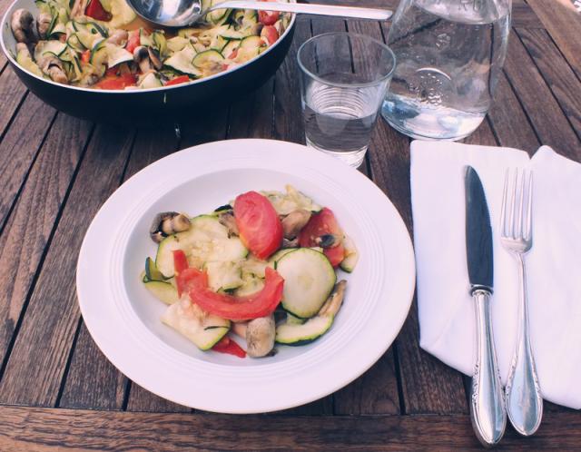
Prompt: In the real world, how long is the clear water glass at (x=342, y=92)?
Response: Physically, the clear water glass at (x=342, y=92) is about 11 cm in length.

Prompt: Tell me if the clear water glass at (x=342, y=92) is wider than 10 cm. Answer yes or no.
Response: No.

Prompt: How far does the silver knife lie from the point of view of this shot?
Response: The silver knife sits 49 cm from the camera.

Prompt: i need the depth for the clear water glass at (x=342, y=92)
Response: The clear water glass at (x=342, y=92) is at a depth of 55 cm.

